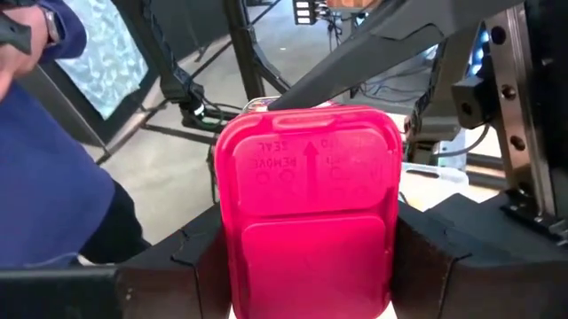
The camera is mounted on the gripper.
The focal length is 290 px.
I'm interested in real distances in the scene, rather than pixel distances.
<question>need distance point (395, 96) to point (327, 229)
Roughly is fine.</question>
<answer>about 196 centimetres</answer>
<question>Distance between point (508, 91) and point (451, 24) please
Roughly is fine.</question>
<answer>about 5 centimetres</answer>
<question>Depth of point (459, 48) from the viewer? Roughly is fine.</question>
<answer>about 41 centimetres</answer>
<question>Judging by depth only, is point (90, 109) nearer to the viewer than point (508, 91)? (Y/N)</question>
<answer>N</answer>
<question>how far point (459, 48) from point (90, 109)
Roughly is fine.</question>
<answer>about 233 centimetres</answer>
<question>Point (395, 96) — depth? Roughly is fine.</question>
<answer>about 184 centimetres</answer>
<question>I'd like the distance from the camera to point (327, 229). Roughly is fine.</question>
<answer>about 7 centimetres</answer>
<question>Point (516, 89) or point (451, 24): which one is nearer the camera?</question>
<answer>point (451, 24)</answer>
